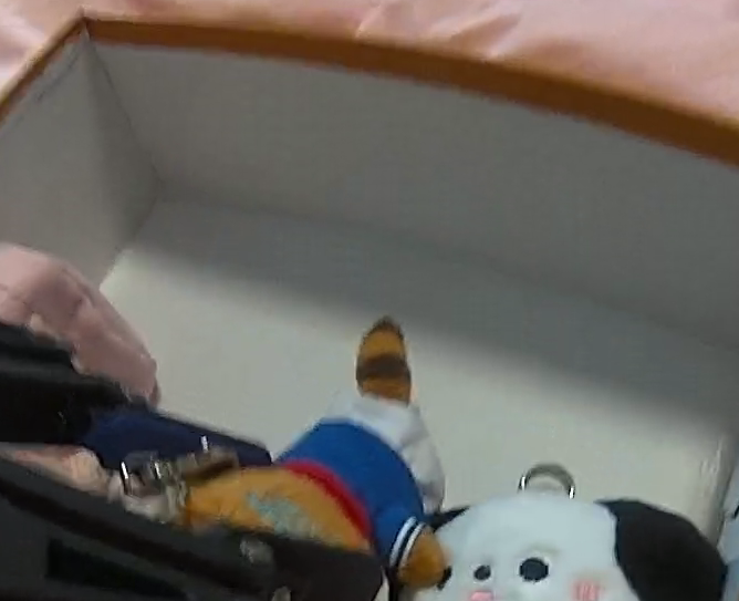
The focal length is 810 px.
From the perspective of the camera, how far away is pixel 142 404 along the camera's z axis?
0.211 metres

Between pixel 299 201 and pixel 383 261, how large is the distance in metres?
0.047

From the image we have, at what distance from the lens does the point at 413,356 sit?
329mm

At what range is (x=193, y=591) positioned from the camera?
139 mm

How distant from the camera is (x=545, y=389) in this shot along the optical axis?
30.9cm

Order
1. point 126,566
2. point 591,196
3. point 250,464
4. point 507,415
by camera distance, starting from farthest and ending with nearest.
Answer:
point 507,415
point 591,196
point 250,464
point 126,566

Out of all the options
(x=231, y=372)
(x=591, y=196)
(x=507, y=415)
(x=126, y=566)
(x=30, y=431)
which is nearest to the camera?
(x=126, y=566)

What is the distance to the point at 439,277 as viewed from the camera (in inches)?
13.68

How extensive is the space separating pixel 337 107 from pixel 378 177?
0.038 m

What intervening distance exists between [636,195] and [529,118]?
0.143ft

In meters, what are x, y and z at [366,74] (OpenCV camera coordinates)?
(-0.003, -0.078, 0.279)

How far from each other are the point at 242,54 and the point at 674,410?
0.209 metres

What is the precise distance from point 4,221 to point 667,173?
25.2 cm

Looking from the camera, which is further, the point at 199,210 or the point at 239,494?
the point at 199,210

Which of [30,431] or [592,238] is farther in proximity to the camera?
[592,238]

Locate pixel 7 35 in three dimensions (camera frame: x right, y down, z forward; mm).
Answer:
(-176, -132, 358)

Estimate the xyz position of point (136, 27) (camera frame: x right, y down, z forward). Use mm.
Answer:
(-95, -111, 310)

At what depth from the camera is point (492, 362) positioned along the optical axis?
0.321m

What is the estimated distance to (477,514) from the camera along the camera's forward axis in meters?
0.231

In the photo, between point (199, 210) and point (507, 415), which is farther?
point (199, 210)

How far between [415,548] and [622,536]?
5.8 centimetres

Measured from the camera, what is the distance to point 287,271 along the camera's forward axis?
0.366 metres

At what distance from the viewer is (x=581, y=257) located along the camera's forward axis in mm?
306
